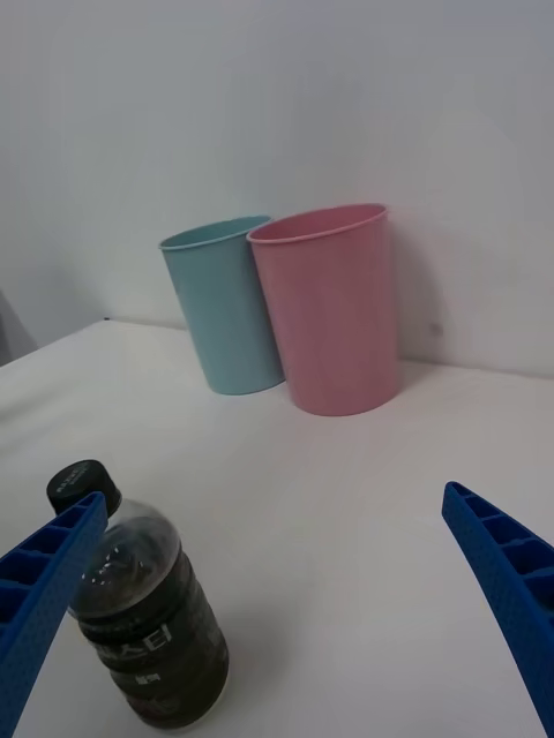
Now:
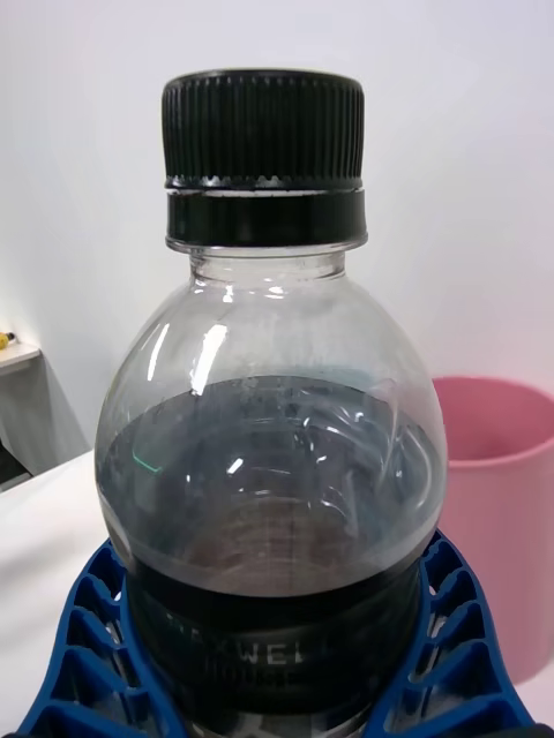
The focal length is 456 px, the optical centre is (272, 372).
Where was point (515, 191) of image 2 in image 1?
[352, 51]
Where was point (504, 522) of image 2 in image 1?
[345, 281]
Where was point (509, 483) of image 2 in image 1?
[343, 249]
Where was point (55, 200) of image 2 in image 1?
out of view
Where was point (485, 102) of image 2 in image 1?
out of view
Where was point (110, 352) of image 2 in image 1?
[58, 259]
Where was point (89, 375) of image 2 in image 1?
[40, 288]
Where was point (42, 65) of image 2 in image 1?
out of view
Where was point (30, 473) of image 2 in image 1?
out of view
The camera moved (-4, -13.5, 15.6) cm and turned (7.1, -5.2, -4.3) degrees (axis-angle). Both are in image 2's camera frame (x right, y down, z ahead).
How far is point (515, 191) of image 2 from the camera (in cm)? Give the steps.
Match in image 1: (352, 51)
Lens distortion: too large to triangulate
Depth by eye ~ 36.5 cm
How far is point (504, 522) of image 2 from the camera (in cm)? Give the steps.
Match in image 1: (345, 281)
Lens distortion: small
Without the rotation = (345, 281) rotated by (-7.1, 5.2, 4.3) degrees = (391, 345)
Parallax in y = 345 - 522 = -177 px
Pixels from centre = 345 - 372 = -27 px
Depth = (focal length * move down - pixels from centre * move ahead) / parallax = (456 * (-13.5) - (-27) * 15.6) / (-177) = (-6156 - (-421.2)) / (-177) = -5734.8 / (-177) = 32.4 cm
